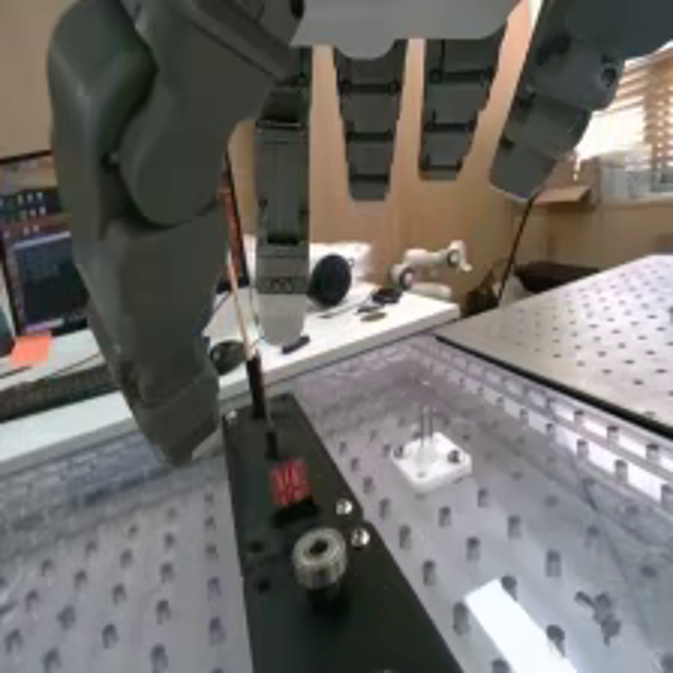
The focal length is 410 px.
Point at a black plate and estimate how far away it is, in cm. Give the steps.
Position in the image: (283, 614)
Endpoints: (247, 602), (370, 527)
Apparent size = √((370 − 247)² + (602 − 527)²) = 144 px
Actual size ≈ 6.5 cm
Distance = focal length × actual size ÷ apparent size = 410 × 6.5 ÷ 144 = 18.5 cm
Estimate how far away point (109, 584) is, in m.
0.222
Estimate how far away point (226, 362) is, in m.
0.744
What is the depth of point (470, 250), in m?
3.080
